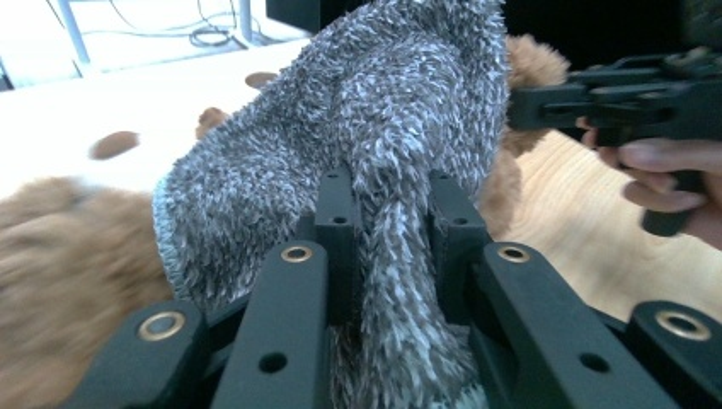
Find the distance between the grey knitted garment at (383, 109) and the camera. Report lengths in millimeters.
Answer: 106 mm
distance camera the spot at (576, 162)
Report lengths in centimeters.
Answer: 40 cm
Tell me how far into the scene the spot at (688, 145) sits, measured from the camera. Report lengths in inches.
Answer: 8 in
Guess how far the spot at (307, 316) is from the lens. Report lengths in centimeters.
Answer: 6 cm
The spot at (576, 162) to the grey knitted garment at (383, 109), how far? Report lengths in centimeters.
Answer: 38 cm
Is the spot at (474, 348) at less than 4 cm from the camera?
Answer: no
